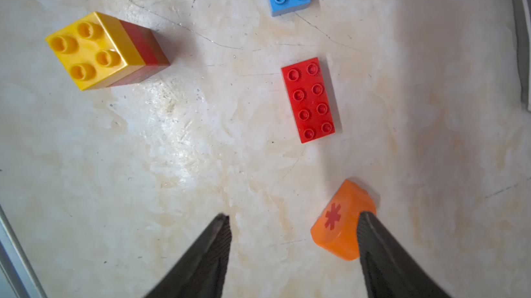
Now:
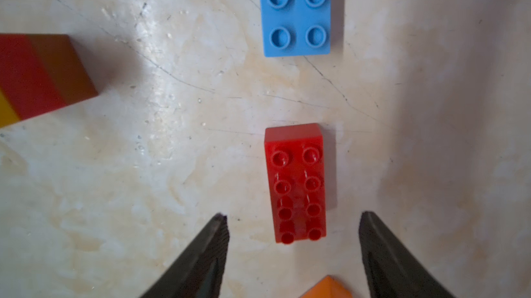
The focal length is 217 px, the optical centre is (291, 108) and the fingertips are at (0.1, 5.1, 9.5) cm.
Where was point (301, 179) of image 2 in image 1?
[309, 87]
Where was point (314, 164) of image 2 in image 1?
[315, 74]
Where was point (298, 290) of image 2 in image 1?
[326, 197]
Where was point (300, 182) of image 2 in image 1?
[309, 90]
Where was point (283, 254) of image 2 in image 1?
[309, 165]
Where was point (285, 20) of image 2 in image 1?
out of view
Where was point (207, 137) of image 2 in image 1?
[242, 82]
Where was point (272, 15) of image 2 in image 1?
out of view
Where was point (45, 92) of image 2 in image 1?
[150, 56]
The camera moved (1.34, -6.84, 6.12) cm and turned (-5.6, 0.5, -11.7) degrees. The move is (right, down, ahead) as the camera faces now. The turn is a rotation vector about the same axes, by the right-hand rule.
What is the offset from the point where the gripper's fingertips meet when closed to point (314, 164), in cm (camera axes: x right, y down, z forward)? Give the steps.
Same point in image 1: (315, 74)
Lens distortion: small
Corrected for the turn = (315, 74) rotated by (5.6, -0.5, 11.7) degrees = (322, 58)
Parallax in y = 58 - 164 = -106 px
Pixels from centre = 58 - 108 = -50 px
Depth = (focal length * move down - pixels from centre * move ahead) / parallax = (217 * (-6.84) - (-50) * 6.12) / (-106) = (-1484.28 - (-306)) / (-106) = -1178.28 / (-106) = 11.1 cm
Right of the camera = (x - centre x) * depth / focal length = (314 - 291) * 11.1 / 217 = 1.2 cm
Down from the camera = (y - centre y) * depth / focal length = (164 - 108) * 11.1 / 217 = 2.9 cm
From the fingertips = (right, down, depth) - fingertips = (1.2, 2.9, 11.1) - (0.1, 5.1, 9.5) = (1.1, -2.2, 1.6) cm
Would closing now pinch that exact spot? no
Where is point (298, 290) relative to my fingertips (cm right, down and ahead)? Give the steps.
Same point in image 1: (326, 197)
Lens distortion: small
Corrected for the turn = (326, 197) rotated by (5.6, -0.5, 11.7) degrees = (307, 178)
Parallax in y = 178 - 290 = -112 px
Pixels from centre = 178 - 108 = 70 px
Depth = (focal length * move down - pixels from centre * move ahead) / parallax = (217 * (-6.84) - 70 * 6.12) / (-112) = (-1484.28 - 428.4) / (-112) = -1912.68 / (-112) = 17.1 cm
Right of the camera ≈ 0.5 cm
Down from the camera ≈ 13.5 cm
From the fingertips = (right, down, depth) - fingertips = (0.5, 13.5, 17.1) - (0.1, 5.1, 9.5) = (0.4, 8.4, 7.6) cm
Would closing now pinch that exact spot? no
